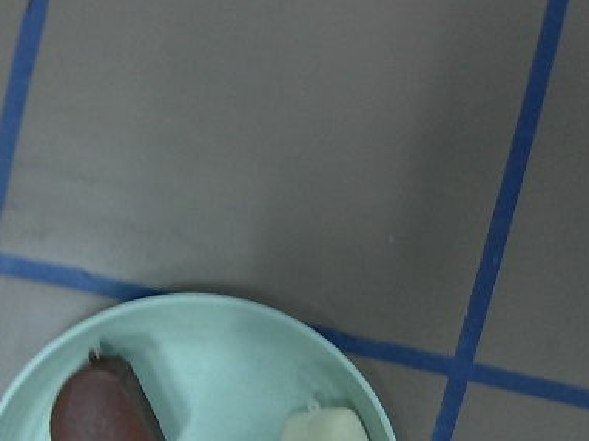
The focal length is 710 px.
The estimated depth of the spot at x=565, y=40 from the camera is 36.4 cm.
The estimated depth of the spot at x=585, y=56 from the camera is 36.5 cm.
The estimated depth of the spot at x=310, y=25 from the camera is 35.4 cm.
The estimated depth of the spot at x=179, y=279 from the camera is 34.8 cm.
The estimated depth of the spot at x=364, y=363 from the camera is 35.6 cm.
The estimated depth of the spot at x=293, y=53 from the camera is 35.3 cm.
